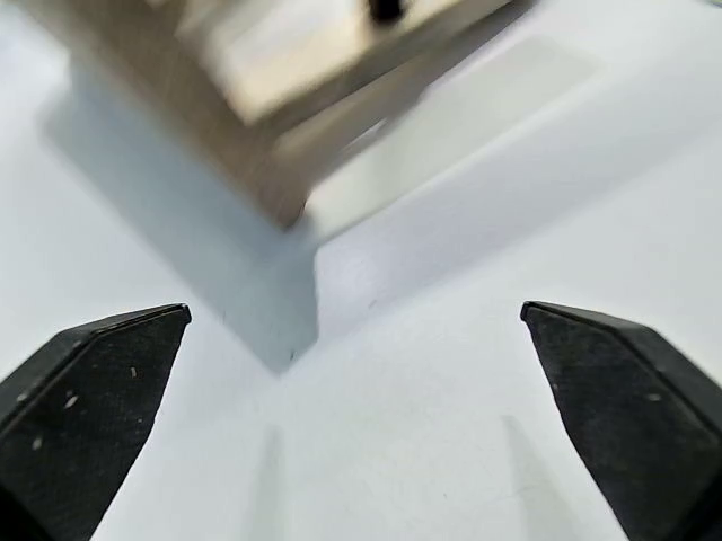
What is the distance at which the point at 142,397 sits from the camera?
3.13 inches

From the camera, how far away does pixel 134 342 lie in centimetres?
7.8

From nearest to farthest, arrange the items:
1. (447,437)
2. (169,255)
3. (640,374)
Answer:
1. (640,374)
2. (447,437)
3. (169,255)

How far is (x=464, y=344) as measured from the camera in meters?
0.147

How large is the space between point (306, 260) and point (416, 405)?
8.7cm

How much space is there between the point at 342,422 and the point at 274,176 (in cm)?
11.3

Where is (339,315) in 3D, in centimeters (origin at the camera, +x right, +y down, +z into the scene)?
(-0.9, 1.1, 16.0)

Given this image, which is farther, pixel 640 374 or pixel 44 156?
pixel 44 156

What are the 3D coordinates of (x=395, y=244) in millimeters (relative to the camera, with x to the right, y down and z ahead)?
(19, -24, 170)

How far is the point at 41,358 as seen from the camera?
2.42 inches

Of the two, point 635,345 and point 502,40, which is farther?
point 502,40

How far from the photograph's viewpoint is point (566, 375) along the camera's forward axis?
0.265ft

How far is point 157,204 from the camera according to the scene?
199 millimetres

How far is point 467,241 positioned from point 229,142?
0.112 metres

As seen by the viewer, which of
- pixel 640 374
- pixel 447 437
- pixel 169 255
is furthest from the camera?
pixel 169 255

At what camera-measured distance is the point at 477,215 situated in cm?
16.8

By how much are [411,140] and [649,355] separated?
6.45 inches

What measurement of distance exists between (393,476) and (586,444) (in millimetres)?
79

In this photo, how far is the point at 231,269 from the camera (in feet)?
0.581

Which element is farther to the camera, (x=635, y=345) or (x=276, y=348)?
(x=276, y=348)

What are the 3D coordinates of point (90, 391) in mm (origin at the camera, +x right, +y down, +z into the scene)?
(-50, 19, 65)

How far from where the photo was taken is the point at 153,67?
104 millimetres

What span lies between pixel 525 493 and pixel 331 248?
5.15 inches
